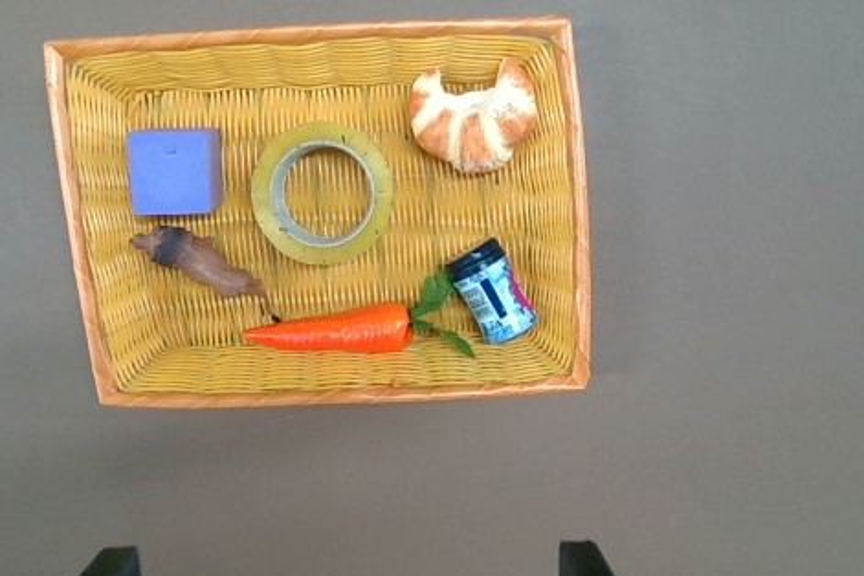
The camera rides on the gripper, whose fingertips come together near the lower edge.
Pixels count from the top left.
How far ahead, along the approach direction, is the purple cube from the gripper fingers? approx. 15.4 inches
How far ahead, along the approach direction, is the croissant from the gripper fingers? approx. 15.7 inches
L/R offset to the croissant from the tips? right 2.8 inches
